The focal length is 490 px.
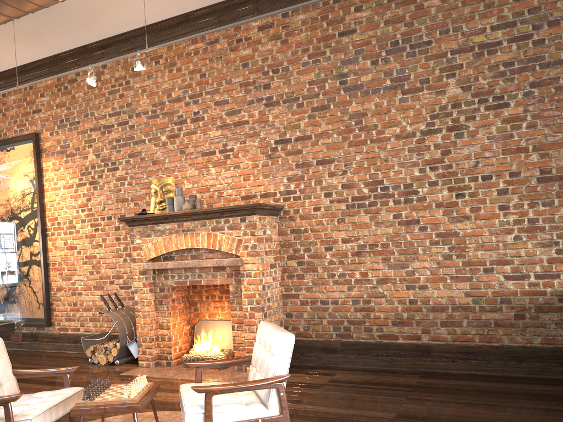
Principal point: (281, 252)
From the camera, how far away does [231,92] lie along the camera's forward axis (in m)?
6.06

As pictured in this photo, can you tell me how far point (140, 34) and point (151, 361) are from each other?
14.1ft

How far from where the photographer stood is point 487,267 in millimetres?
4880

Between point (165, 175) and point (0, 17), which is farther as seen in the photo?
point (165, 175)

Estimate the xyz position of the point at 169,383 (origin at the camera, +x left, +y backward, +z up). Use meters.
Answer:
(1.22, -5.29, -1.42)

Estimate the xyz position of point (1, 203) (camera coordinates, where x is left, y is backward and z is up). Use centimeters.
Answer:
(453, -791, 80)

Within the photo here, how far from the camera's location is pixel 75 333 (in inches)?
290

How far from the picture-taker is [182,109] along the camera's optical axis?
6.39 metres

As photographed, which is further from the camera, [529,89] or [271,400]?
[529,89]

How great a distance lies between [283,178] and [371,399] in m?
2.74

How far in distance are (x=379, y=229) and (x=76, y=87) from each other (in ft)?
16.4

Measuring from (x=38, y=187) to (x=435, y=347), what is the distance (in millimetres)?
6178

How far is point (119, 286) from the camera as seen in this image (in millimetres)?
6963

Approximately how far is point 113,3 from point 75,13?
0.56 m

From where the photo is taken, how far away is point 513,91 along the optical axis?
186 inches

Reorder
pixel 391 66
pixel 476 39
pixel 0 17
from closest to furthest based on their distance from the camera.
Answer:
pixel 0 17 → pixel 476 39 → pixel 391 66

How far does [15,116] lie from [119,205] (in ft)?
8.54

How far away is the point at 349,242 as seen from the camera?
5.48 meters

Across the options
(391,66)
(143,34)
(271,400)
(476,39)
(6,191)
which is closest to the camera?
(271,400)

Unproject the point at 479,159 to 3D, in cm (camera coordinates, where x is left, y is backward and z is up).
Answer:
(-198, -488, 94)

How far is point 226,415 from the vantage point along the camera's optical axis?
303 centimetres

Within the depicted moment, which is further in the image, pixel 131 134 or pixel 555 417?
pixel 131 134

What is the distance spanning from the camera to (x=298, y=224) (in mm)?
5741
